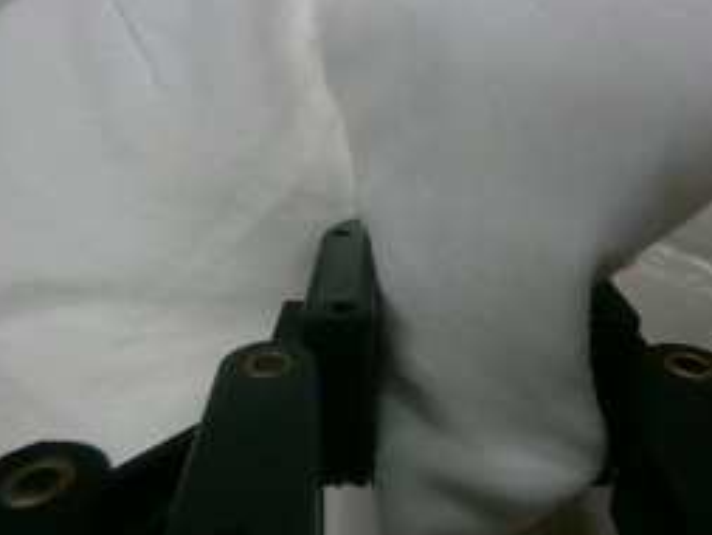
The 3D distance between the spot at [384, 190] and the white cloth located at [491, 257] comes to 0.8 in.
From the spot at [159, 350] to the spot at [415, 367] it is 1.9 in.
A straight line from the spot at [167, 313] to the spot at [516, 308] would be 2.4 in long.
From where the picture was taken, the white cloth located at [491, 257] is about 3.1 in away.
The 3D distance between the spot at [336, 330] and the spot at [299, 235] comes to 1.3 in.
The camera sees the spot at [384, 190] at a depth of 3.5 in.
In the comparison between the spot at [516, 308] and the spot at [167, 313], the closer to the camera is the spot at [516, 308].
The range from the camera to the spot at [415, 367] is 3.4 in.
